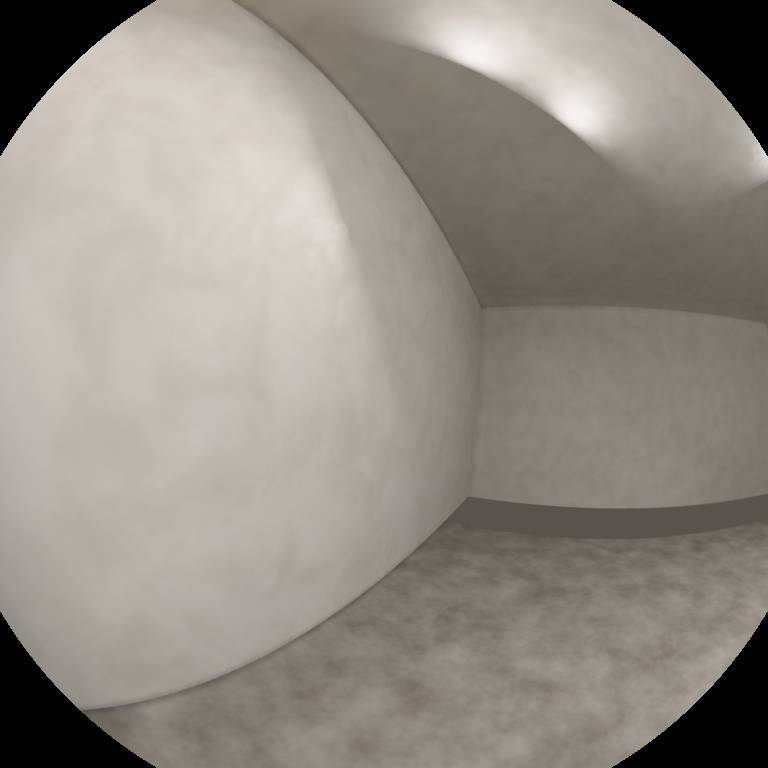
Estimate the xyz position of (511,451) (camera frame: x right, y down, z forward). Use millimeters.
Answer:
(2290, 1212, 4358)

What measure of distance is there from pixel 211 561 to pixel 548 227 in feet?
13.09

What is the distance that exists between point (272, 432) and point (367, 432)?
2.365ft

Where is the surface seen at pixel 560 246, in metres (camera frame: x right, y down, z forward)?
(2.284, -1.780, 2.639)

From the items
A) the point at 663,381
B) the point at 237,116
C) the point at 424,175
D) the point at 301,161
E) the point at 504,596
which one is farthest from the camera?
the point at 663,381

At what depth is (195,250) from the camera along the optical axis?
0.69 metres

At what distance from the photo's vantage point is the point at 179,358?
2.279 feet

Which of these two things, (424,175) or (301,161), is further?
(424,175)

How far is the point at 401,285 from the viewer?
6.589 ft

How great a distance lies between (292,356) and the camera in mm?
1132

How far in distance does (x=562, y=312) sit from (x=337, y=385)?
4743mm

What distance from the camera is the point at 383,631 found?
1196 mm

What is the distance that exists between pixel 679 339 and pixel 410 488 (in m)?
5.64

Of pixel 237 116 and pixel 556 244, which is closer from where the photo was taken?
pixel 237 116

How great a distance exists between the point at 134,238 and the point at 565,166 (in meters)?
3.03

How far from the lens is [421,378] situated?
7.799 ft

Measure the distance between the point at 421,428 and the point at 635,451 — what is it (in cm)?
418.4

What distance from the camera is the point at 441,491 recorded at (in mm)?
3077

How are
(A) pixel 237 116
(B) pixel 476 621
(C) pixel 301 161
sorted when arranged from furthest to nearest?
(B) pixel 476 621 → (C) pixel 301 161 → (A) pixel 237 116

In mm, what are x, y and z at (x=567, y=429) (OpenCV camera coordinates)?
(3202, 794, 3894)

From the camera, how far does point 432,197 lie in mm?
2357

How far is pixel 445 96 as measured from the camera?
1.13 m

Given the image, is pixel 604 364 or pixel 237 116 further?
pixel 604 364
